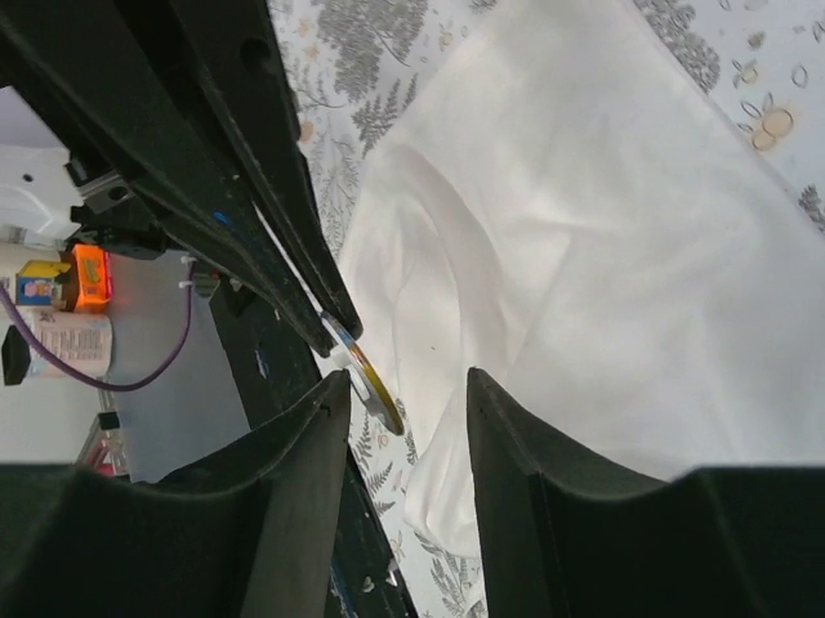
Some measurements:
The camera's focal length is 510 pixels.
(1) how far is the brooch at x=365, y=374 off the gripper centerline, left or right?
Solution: Around 0.011 m left.
